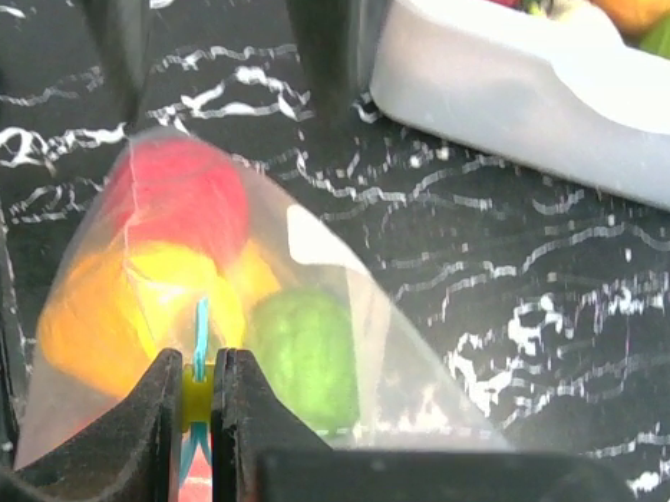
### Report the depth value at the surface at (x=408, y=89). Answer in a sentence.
In camera coordinates, the surface at (x=408, y=89) has a depth of 40.8 cm.

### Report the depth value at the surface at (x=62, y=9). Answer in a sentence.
In camera coordinates, the surface at (x=62, y=9) has a depth of 42.8 cm.

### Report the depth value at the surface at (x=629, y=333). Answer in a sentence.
In camera coordinates, the surface at (x=629, y=333) has a depth of 45.1 cm.

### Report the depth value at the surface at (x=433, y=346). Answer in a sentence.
In camera coordinates, the surface at (x=433, y=346) has a depth of 41.6 cm.

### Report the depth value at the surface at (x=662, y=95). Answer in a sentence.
In camera coordinates, the surface at (x=662, y=95) has a depth of 33.8 cm.

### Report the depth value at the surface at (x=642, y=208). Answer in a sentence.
In camera coordinates, the surface at (x=642, y=208) has a depth of 48.2 cm.

